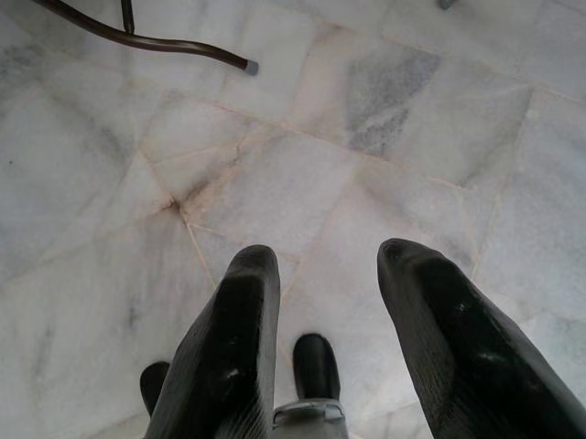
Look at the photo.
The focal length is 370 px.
The range from the camera to the spot at pixel 239,178 is 0.716 m.
In camera coordinates, the spot at pixel 134,283 has a depth of 0.685 m.
Comparing how far the spot at pixel 173,230 and the spot at pixel 410,360 are from the camera, the farther is the spot at pixel 173,230.
From the lens, the spot at pixel 72,306 is about 0.686 m away.
As far as I can tell, the spot at pixel 287,182 is 0.706 m from the camera.
From where the picture was taken, the spot at pixel 439,221 is about 0.667 m away.
